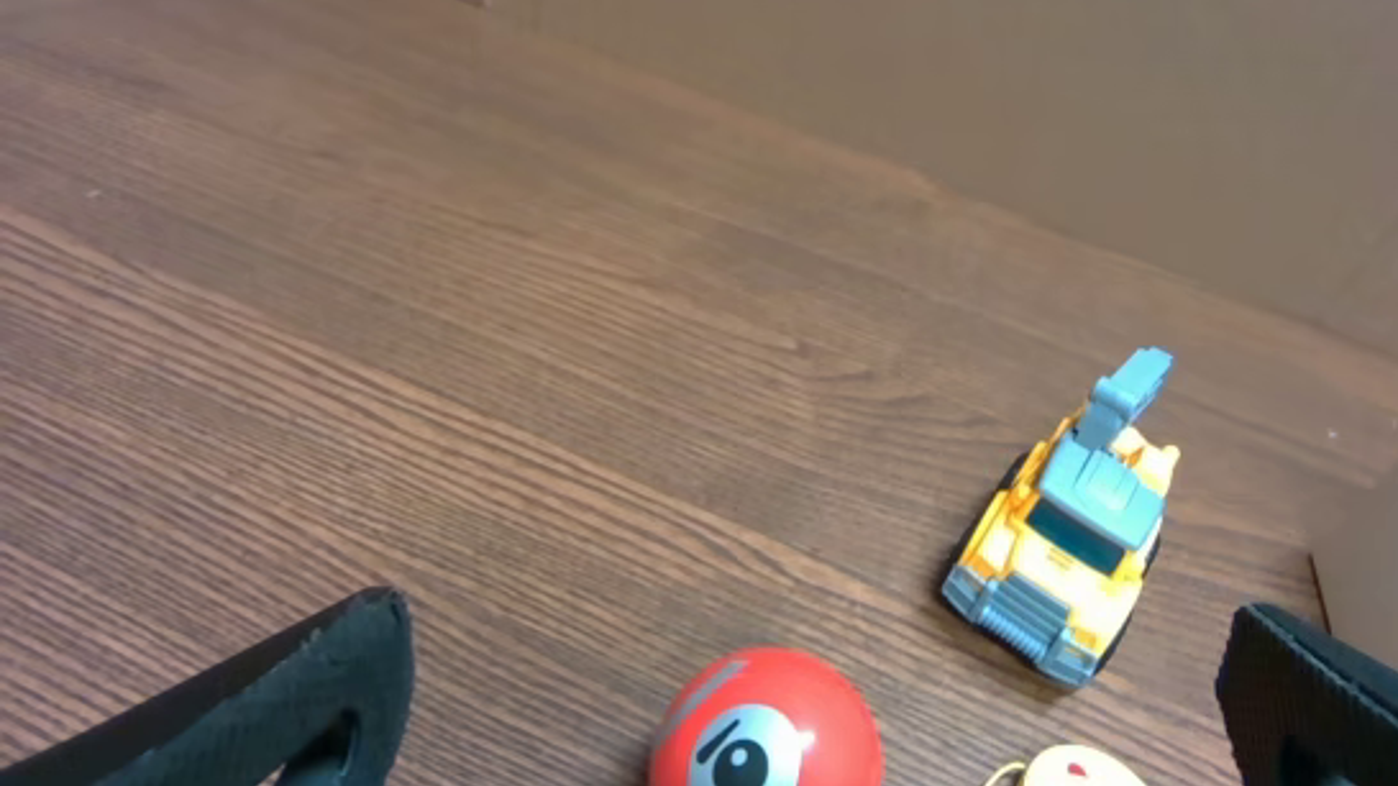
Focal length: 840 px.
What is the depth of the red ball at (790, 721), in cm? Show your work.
True span ≈ 5.0 cm
Endpoints: (666, 721), (871, 721)
Span in pixels = 871 − 666 = 205 px
Depth = focal length × true span ÷ span in pixels = 840 × 5.0 ÷ 205 = 20.5 cm
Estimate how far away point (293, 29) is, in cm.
53.1
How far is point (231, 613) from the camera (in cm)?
23.4
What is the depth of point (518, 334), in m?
0.359
